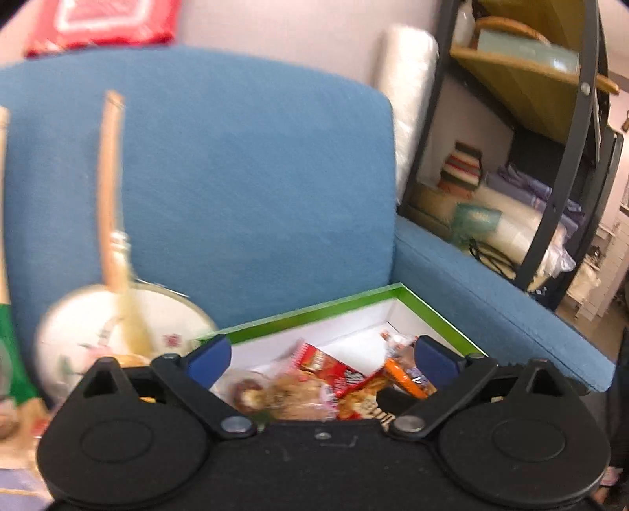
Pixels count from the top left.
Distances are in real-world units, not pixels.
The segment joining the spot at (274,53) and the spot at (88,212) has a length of 27.7 cm.
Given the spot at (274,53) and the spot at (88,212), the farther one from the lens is the spot at (274,53).
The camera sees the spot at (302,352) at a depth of 31.2 cm.
